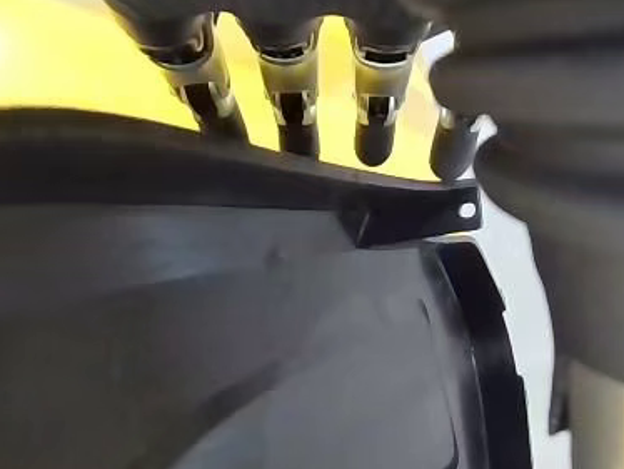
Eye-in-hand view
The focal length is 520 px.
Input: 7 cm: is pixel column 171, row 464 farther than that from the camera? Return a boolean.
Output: True
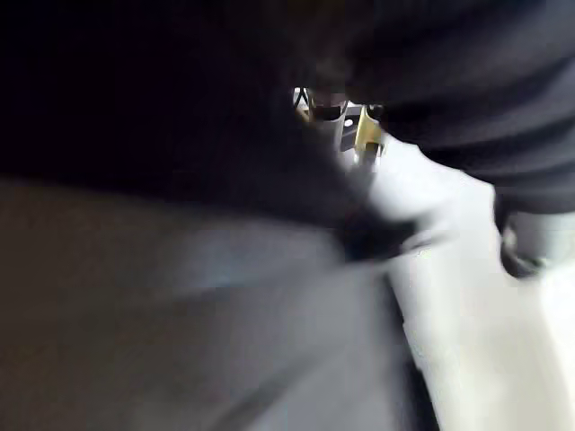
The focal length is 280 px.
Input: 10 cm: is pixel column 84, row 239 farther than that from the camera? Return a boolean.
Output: False
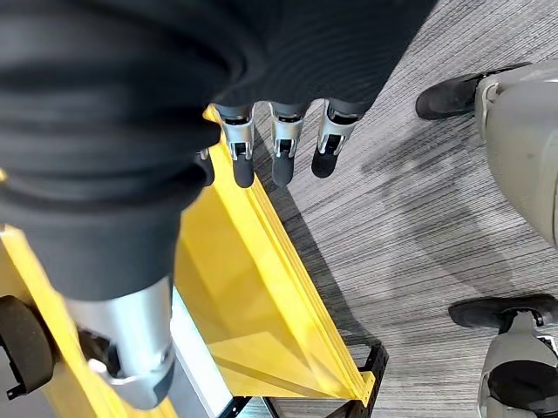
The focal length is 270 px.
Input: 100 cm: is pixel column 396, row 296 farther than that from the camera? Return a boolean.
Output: False
